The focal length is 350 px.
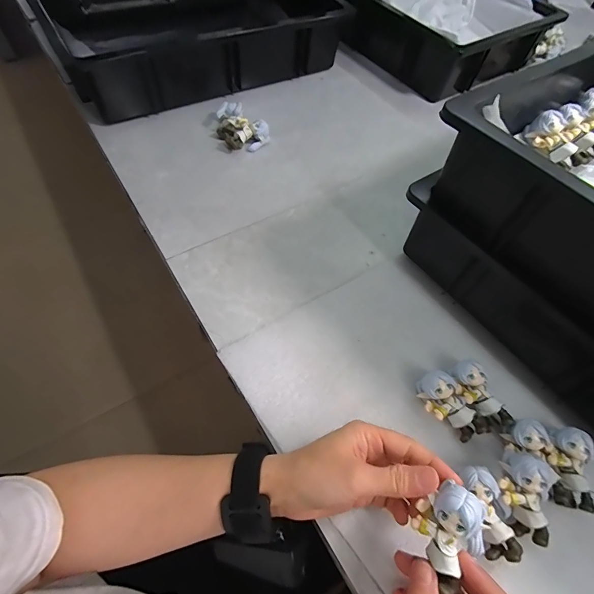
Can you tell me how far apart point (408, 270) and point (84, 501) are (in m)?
0.372

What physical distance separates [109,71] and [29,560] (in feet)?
1.710

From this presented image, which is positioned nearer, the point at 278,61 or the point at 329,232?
the point at 329,232

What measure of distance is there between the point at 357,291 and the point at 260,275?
0.111 meters

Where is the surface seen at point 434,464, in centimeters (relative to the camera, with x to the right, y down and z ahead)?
(9.8, 11.9, 24.6)

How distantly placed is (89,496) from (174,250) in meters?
0.248

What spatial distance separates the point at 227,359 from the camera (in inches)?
13.10

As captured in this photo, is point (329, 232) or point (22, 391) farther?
point (22, 391)

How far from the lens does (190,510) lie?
0.251 meters

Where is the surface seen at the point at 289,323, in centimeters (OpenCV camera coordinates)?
(-0.8, 2.7, 36.2)

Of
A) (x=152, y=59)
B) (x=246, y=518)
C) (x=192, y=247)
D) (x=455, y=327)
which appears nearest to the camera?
(x=246, y=518)

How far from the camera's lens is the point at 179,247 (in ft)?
1.327

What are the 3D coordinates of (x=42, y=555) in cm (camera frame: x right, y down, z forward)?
(-16.0, 16.2, 21.8)

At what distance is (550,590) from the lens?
0.851 ft

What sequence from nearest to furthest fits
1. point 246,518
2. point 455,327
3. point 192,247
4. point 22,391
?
1. point 246,518
2. point 455,327
3. point 192,247
4. point 22,391

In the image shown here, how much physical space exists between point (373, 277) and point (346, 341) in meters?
0.091

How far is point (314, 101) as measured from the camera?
1.879 ft

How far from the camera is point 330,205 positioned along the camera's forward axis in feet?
1.504

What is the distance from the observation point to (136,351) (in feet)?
5.421

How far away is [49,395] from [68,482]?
5.348 ft

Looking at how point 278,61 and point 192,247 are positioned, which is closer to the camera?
point 192,247

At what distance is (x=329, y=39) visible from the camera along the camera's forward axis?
0.575 metres

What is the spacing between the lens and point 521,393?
33.4cm
